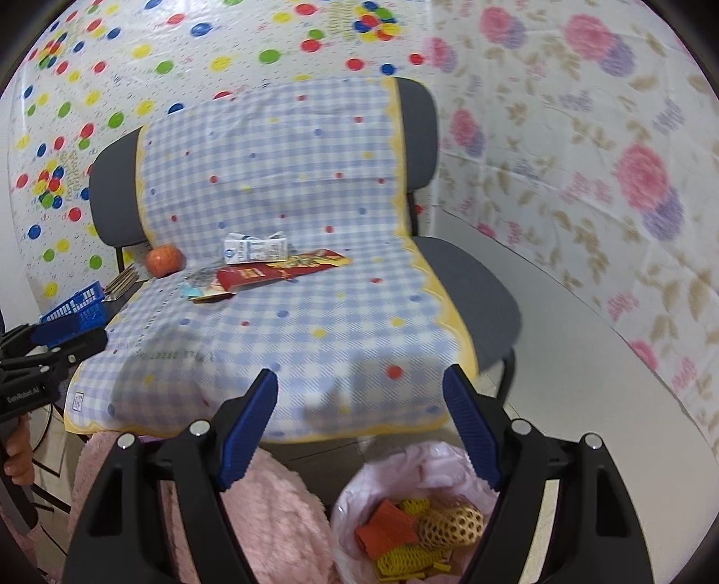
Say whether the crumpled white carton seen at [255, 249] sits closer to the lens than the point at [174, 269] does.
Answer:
Yes
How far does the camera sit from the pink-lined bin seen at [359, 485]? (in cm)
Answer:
33.5 cm or so.
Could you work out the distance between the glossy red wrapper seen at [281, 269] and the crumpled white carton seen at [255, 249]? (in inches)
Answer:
approx 2.3 in
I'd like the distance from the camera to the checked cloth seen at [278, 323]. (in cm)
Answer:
It's roughly 32.8 cm from the lens.
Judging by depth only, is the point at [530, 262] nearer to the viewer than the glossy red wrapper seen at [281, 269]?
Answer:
No
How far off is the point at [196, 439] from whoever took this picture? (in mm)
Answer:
Maybe 64 mm.
